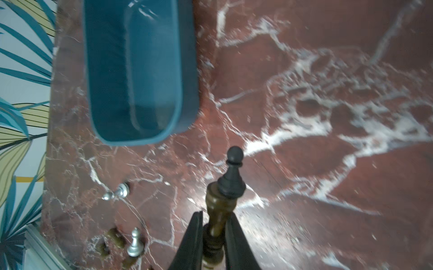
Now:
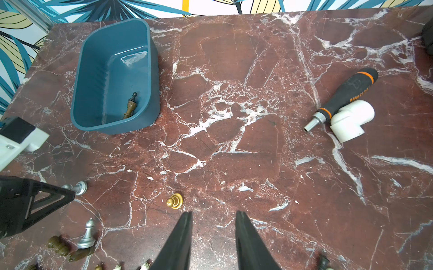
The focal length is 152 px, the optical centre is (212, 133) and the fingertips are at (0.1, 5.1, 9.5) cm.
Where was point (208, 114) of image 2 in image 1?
[280, 121]
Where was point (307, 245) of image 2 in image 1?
out of view
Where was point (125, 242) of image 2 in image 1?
[170, 258]
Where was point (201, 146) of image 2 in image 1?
[263, 175]
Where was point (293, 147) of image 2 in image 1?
out of view
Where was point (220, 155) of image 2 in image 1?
[296, 198]
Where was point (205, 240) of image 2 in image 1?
out of view
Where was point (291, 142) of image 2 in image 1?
out of view
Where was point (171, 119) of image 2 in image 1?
[216, 121]
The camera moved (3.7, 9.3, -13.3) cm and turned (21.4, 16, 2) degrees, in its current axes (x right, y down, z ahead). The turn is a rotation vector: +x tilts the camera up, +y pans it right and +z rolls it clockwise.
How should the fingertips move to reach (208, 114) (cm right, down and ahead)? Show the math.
Match in image 1: (280, 121)
Lens distortion: small
Without the rotation = (280, 121) rotated by (-21.4, -16, -2) degrees = (235, 177)
Parallax in y = 177 - 114 = 63 px
Pixels from centre = 177 - 133 = 44 px
Depth = (focal length * move down - pixels from centre * move ahead) / parallax = (152 * 9.3 - 44 * (-13.3)) / 63 = (1413.6 - (-585.2)) / 63 = 1998.8 / 63 = 31.7 cm
Right of the camera ~ -0.8 cm
Down from the camera ~ -3.6 cm
Offset = (right, down, depth) - fingertips = (-0.8, -3.6, 31.7) - (0.1, 5.1, 9.5) = (-0.9, -8.7, 22.2) cm
Between the fingers? no
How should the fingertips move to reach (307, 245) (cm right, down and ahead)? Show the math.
Match in image 1: out of view, so can't triangulate
Estimated depth ~ 23.3 cm
Right of the camera ~ 14.6 cm
Down from the camera ~ 16.1 cm
Offset = (right, down, depth) - fingertips = (14.6, 16.1, 23.3) - (0.1, 5.1, 9.5) = (14.5, 11.0, 13.8) cm
Between the fingers? no
